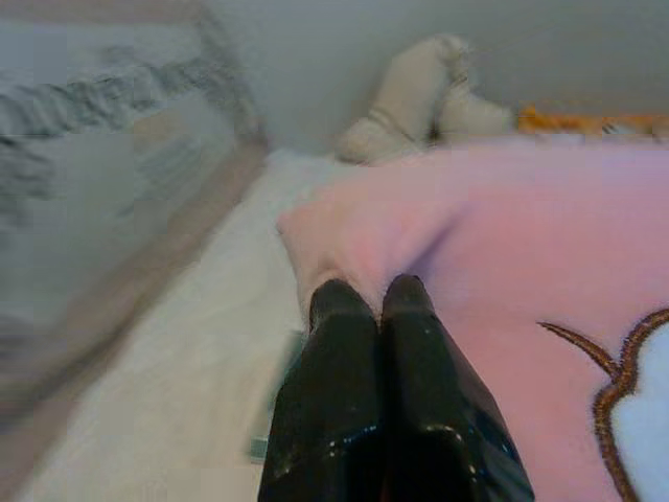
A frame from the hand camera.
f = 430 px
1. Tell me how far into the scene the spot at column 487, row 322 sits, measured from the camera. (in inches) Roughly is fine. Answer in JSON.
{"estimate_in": 4}
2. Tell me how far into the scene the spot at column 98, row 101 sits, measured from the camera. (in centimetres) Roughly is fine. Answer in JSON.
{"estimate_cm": 64}
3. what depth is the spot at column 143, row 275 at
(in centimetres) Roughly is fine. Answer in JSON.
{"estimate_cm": 66}
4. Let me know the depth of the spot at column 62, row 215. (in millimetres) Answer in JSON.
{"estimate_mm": 544}
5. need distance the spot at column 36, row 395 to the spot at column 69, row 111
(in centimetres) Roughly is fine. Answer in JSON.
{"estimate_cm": 37}
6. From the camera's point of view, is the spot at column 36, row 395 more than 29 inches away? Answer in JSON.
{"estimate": false}
